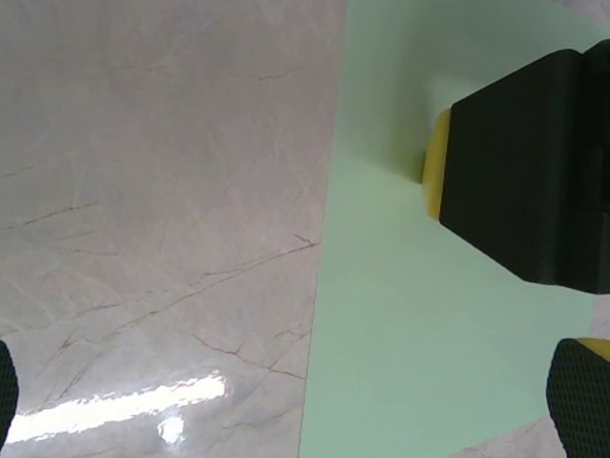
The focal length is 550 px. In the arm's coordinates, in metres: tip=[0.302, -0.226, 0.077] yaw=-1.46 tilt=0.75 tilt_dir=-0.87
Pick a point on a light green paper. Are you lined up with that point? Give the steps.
Light green paper: at (432, 344)
Going straight down, the gripper lands at: (137, 288)
Error right in the image ≈ 0.119 m
Error up in the image ≈ -0.044 m
Image right, in the arm's axes = (cos(yaw), sin(yaw)) = (cos(-1.46), sin(-1.46)) = (0.111, -0.994)
Image up, in the arm's axes = (-sin(yaw), cos(yaw)) = (0.994, 0.111)
Move = error right × image right + error up × image up = 0.119 × (0.111, -0.994) + (-0.044) × (0.994, 0.111) = (-0.031, -0.123) m
Goal = tip + move = (0.302, -0.226) + (-0.031, -0.123) = (0.271, -0.349) m
Distance to move = √((-0.031)² + (-0.123)²) = 0.127 m
Lined up (within 0.02 m)? 0.127 ≥ 0.02, so no
